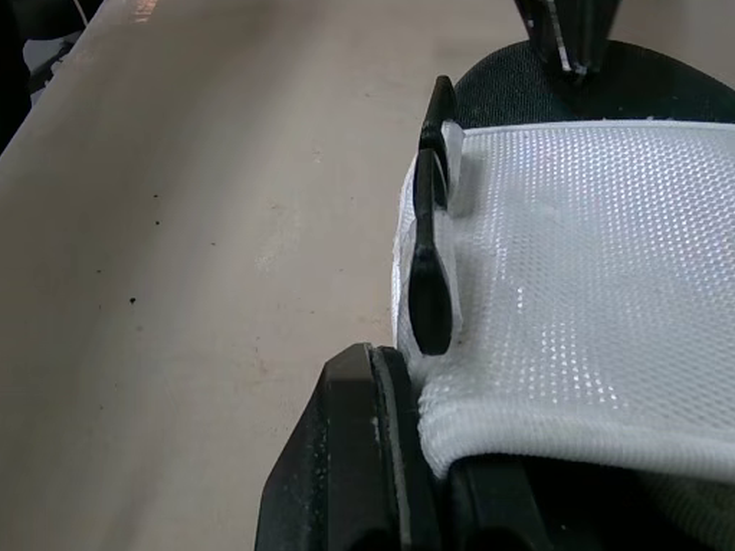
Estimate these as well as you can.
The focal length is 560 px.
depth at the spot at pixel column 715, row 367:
69 millimeters
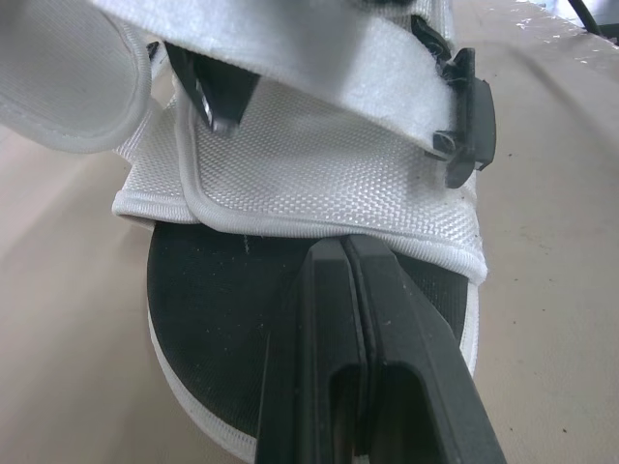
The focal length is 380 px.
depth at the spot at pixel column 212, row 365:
94 millimeters
